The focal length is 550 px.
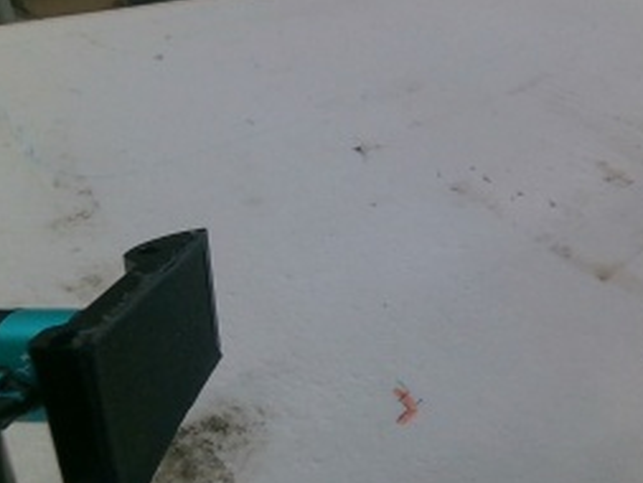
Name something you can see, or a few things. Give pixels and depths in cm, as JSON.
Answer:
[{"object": "small red scrap", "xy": [407, 405], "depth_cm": 14.7}]

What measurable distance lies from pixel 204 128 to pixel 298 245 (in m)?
0.100

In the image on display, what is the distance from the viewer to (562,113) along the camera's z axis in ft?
0.955

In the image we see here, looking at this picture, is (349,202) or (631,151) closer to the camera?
(349,202)

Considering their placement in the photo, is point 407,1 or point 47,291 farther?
point 407,1

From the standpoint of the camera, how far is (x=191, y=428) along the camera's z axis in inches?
5.65

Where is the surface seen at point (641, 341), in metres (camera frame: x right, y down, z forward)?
(0.101, 0.032, 0.163)

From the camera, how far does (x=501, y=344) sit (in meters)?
0.164

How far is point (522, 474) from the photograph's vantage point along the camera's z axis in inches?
5.16

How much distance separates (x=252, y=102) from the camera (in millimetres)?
293

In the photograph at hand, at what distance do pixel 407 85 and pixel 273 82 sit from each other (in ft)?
0.249

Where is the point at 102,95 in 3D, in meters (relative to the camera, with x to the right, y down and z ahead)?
(-0.110, -0.074, 0.296)

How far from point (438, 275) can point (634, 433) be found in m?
0.077

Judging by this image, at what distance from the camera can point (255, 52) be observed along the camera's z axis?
34.8 centimetres

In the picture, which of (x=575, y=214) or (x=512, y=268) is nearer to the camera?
(x=512, y=268)

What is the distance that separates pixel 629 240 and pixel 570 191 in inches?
1.41

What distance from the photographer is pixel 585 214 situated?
0.710 ft

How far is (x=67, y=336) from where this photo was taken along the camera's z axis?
7.1 cm
